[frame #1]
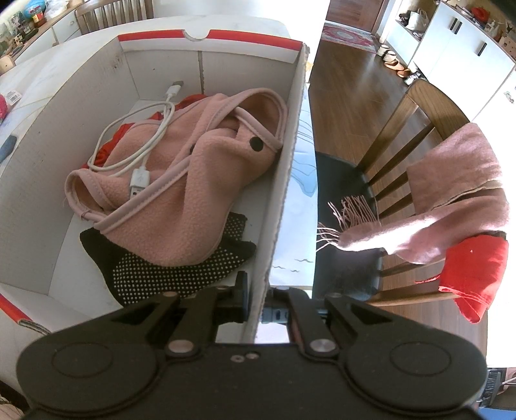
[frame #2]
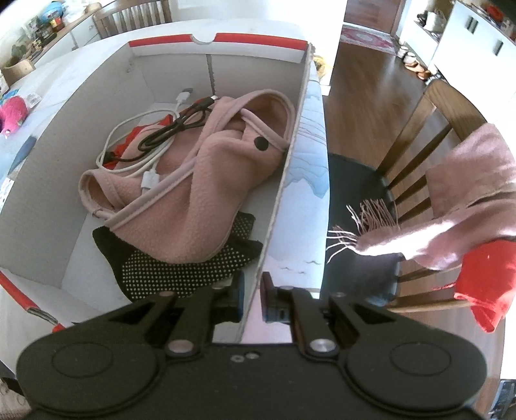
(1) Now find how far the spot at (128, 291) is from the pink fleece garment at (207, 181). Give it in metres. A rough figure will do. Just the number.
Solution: 0.11
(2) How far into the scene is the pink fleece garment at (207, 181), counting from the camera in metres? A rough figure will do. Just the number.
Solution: 0.17
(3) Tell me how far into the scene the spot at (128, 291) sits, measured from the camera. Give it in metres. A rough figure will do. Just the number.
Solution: 0.17
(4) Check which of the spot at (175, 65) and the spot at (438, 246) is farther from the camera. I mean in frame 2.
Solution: spot at (438, 246)
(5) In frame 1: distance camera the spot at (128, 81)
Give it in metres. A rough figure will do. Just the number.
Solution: 0.24
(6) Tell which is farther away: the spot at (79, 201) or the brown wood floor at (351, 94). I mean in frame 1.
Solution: brown wood floor at (351, 94)
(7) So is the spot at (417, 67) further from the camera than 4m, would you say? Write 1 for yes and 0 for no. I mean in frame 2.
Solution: 0
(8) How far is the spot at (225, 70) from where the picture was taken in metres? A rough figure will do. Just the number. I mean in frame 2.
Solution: 0.23
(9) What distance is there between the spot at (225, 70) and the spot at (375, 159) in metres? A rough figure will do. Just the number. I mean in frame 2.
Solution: 1.17
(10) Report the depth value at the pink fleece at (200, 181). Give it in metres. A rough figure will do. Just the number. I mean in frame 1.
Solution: 0.16
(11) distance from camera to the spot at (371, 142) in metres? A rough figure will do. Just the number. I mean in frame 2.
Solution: 1.21
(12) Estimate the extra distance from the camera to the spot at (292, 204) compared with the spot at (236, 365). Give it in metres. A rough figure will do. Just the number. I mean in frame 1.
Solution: 0.18
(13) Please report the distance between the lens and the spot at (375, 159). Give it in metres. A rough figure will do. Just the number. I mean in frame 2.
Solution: 1.15
